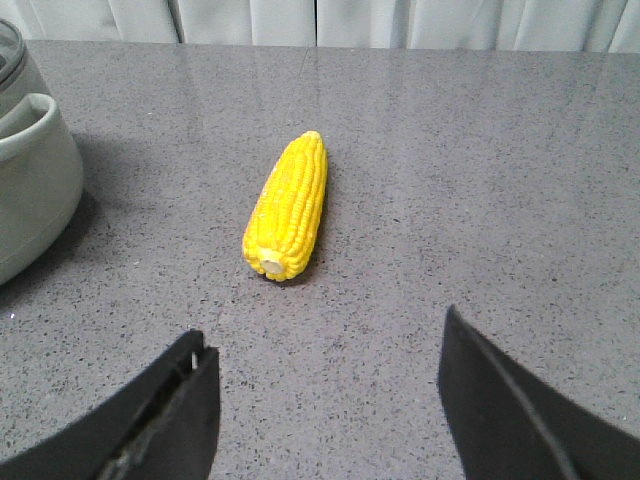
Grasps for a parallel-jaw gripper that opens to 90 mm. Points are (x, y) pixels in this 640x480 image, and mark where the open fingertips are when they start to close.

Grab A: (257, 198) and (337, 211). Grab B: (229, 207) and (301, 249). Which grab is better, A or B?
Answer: A

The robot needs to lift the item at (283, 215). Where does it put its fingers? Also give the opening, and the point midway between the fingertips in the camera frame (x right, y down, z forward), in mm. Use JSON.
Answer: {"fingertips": [[244, 221], [341, 190]], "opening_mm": 88, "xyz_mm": [-19, -19, 412]}

